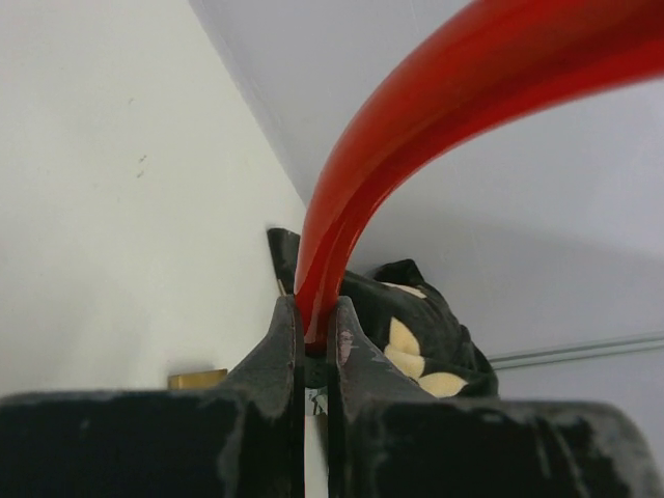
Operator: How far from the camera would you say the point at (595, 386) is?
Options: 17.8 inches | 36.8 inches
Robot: 36.8 inches
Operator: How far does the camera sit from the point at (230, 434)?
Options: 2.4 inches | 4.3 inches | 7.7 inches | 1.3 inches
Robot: 1.3 inches
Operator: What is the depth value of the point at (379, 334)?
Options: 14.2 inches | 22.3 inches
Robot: 22.3 inches
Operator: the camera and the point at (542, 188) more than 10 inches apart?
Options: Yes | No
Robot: Yes
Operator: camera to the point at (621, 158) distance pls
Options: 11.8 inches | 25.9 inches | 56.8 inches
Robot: 25.9 inches
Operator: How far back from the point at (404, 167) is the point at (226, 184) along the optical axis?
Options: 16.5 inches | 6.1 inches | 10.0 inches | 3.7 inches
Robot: 16.5 inches
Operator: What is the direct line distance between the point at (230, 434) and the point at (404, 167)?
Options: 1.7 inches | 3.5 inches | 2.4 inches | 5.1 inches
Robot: 2.4 inches
